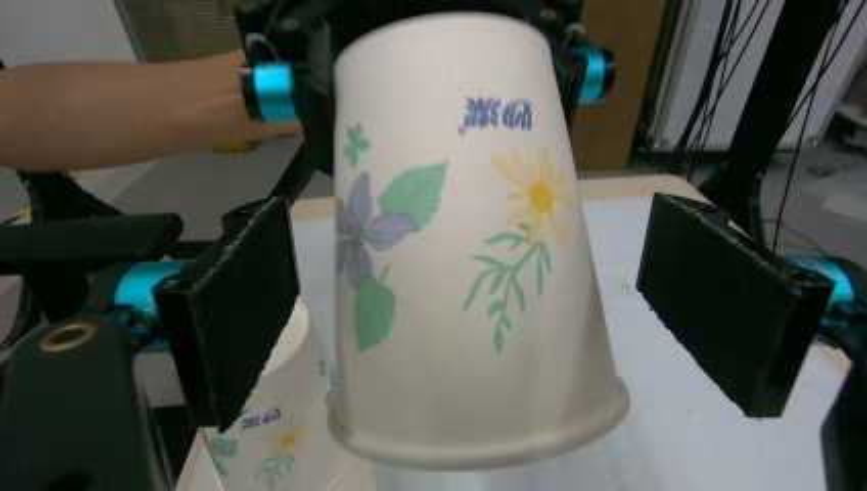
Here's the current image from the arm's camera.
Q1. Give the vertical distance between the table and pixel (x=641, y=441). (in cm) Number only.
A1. 0.0

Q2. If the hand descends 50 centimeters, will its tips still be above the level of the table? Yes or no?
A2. No.

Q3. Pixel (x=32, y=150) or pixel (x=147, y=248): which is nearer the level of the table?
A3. pixel (x=147, y=248)

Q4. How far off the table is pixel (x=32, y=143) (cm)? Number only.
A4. 19.2

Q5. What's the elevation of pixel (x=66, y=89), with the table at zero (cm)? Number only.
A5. 22.6

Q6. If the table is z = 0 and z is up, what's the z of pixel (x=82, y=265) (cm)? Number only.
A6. 2.8

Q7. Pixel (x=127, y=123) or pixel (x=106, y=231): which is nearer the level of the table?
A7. pixel (x=106, y=231)

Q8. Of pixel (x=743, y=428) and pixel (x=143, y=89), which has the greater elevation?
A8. pixel (x=143, y=89)

